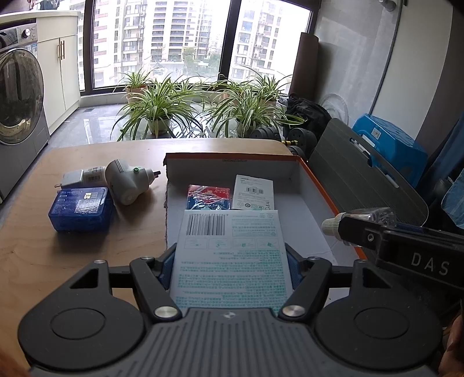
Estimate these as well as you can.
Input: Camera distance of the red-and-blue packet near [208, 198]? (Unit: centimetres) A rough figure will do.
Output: 30 cm.
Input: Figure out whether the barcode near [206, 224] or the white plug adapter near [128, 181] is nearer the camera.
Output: The barcode.
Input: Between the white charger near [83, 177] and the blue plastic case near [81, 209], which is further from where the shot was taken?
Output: The white charger.
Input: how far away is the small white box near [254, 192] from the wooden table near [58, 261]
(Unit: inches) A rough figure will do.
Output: 11 in.
